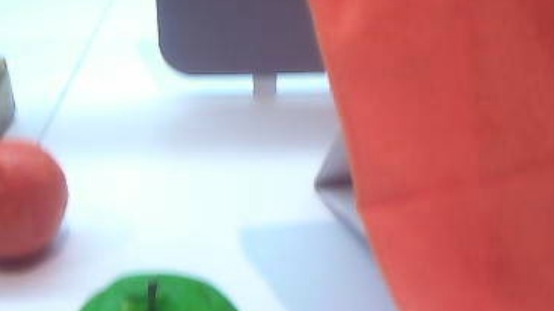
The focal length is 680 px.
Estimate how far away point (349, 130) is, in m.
0.282
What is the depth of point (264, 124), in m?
0.606
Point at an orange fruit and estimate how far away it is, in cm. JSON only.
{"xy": [5, 198], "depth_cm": 39.5}
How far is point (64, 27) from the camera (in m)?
0.899
